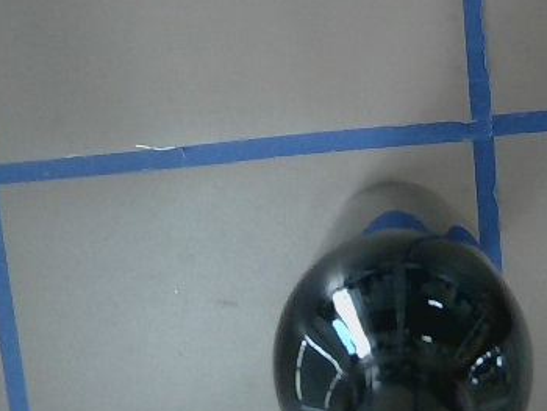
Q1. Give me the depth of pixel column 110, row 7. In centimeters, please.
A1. Approximately 35.0 centimeters.

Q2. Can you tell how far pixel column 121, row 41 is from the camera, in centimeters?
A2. Estimated at 35.2 centimeters.

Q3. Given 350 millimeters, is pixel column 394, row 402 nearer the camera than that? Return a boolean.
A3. true

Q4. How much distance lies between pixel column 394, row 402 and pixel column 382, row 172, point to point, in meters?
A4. About 0.206 meters, straight-line.

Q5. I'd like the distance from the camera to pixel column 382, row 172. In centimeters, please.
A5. Pixel column 382, row 172 sits about 34.1 centimeters away.

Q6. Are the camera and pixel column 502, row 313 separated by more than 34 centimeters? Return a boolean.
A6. false

